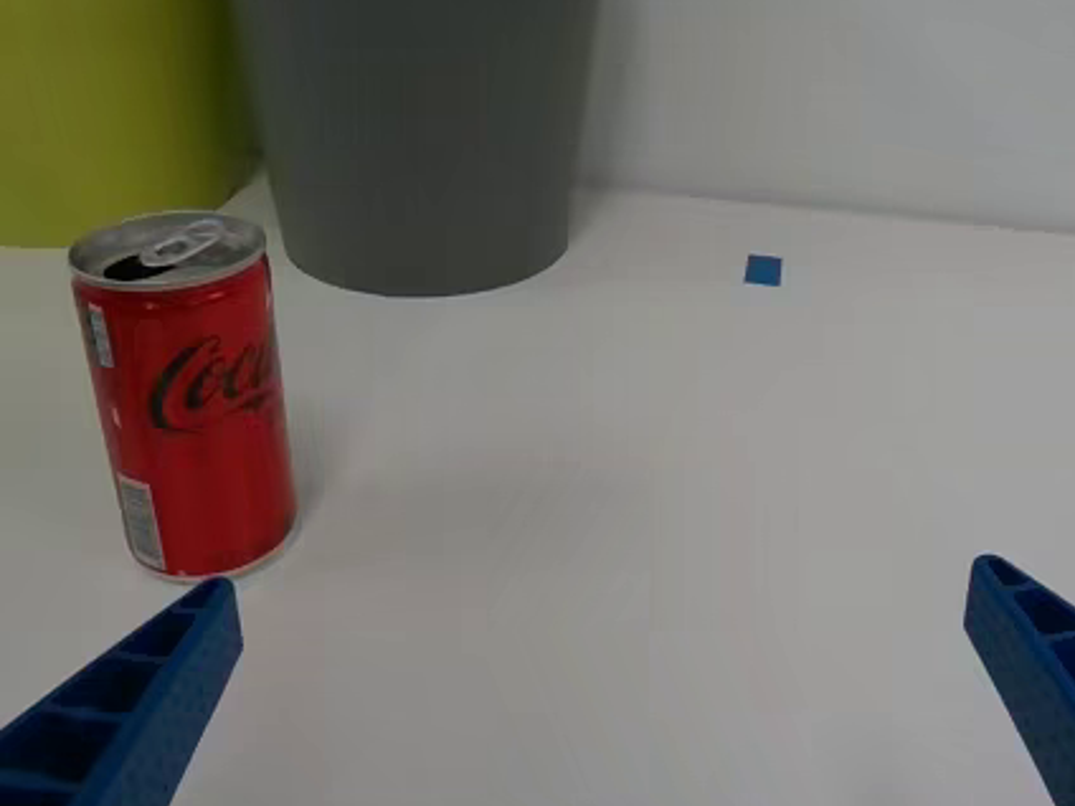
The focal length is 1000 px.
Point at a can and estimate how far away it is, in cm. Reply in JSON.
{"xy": [183, 391], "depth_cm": 27.3}
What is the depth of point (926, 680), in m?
0.287
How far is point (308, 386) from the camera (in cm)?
41.3
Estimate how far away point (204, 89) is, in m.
0.548
